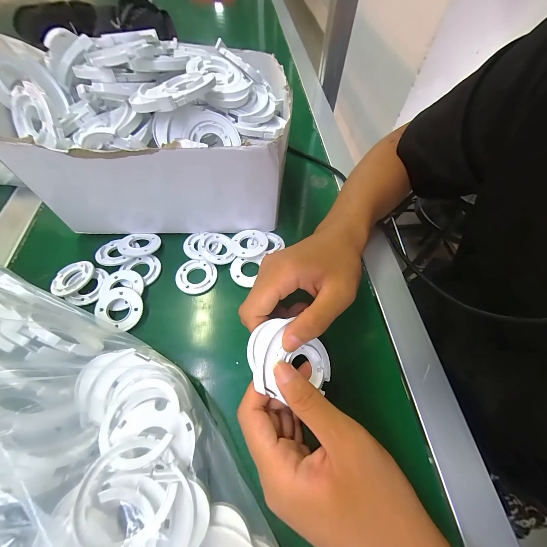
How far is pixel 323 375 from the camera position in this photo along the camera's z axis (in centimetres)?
18.4

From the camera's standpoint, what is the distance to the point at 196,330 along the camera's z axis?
0.235 meters

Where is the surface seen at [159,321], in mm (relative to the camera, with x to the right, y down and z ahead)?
(-114, 48, 239)

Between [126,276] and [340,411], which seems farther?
[126,276]

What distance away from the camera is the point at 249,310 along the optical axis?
0.164 m

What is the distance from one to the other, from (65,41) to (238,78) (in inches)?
6.74

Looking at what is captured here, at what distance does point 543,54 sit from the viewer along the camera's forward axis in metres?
0.161

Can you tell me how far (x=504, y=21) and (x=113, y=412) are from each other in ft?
3.589

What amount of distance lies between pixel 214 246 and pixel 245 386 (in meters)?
0.156

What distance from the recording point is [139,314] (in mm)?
231

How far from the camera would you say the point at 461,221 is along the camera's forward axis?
0.237m

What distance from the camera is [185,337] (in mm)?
232

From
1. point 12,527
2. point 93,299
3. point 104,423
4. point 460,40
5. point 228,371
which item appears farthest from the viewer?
point 460,40

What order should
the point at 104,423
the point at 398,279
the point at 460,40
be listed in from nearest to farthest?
the point at 104,423 < the point at 398,279 < the point at 460,40

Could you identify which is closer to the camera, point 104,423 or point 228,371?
point 104,423

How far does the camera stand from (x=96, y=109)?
8.47 inches

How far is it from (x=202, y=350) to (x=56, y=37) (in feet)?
1.073

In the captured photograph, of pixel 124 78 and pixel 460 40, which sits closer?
pixel 124 78

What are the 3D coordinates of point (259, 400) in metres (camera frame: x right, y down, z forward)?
(-0.009, 0.081, 0.153)

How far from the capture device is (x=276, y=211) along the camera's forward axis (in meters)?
0.279

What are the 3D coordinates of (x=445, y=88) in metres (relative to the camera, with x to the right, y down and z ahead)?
(0.536, -0.576, 0.743)

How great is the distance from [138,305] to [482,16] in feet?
3.285

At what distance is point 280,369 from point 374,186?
21.5 centimetres
